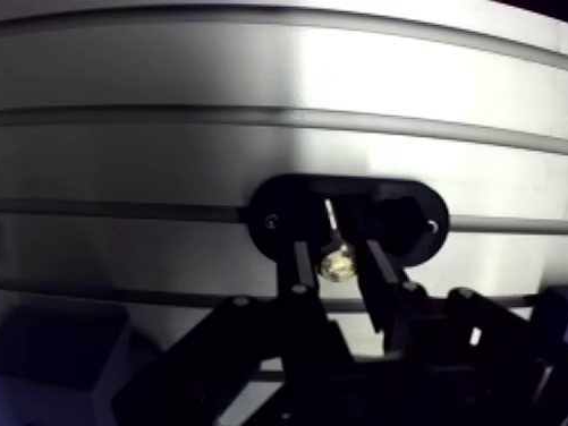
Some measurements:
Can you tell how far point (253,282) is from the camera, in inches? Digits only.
9.0

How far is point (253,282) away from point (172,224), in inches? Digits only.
2.1

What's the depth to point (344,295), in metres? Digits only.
0.235

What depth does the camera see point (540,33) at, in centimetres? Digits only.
19.9

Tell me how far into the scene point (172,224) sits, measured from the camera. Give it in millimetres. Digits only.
219

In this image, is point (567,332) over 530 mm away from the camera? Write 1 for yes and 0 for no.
0

